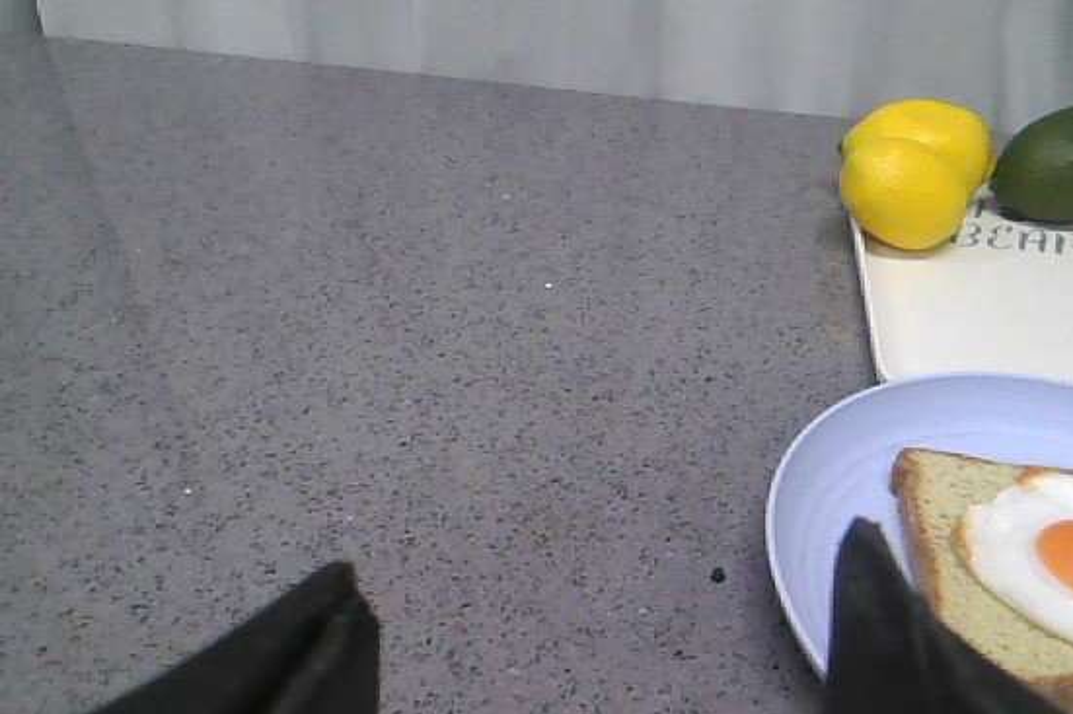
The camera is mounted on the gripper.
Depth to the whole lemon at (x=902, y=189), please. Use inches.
20.6 in
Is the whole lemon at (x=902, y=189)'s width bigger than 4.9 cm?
yes
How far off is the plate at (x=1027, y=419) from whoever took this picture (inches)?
16.5 in
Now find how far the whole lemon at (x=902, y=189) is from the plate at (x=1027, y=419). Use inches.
6.5 in
